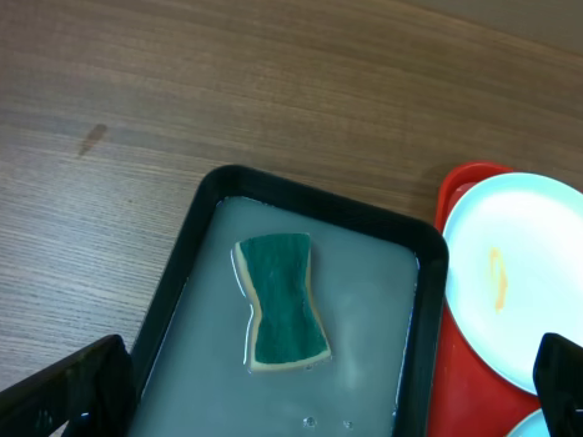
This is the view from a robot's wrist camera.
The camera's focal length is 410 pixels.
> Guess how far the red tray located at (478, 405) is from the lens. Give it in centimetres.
30.1cm
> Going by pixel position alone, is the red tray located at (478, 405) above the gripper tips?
No
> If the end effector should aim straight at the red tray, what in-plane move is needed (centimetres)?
Right 10.9cm; down 18.9cm
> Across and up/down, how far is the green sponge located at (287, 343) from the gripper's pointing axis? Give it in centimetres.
Left 3.0cm; down 12.2cm
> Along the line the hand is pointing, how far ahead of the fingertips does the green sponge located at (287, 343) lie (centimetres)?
13.0cm
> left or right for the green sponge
Left
